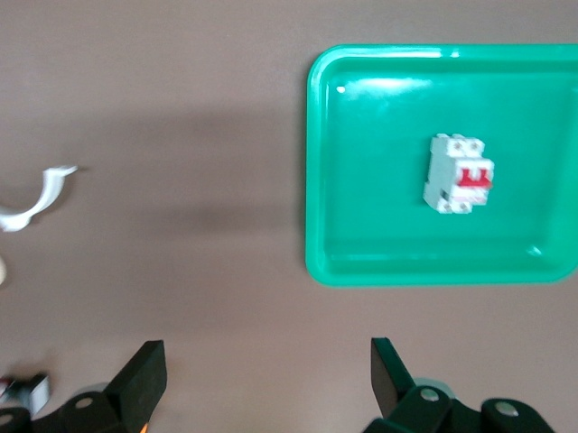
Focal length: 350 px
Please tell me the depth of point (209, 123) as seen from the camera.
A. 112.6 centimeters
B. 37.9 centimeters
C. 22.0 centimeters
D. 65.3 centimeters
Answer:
B. 37.9 centimeters
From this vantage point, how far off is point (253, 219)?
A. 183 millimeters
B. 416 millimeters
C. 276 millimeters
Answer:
B. 416 millimeters
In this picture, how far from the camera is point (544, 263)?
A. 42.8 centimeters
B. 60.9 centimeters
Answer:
A. 42.8 centimeters
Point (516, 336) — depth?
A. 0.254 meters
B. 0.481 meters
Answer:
B. 0.481 meters
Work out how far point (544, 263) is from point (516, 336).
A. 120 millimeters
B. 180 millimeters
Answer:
A. 120 millimeters
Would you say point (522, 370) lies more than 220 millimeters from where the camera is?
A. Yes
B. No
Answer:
A. Yes
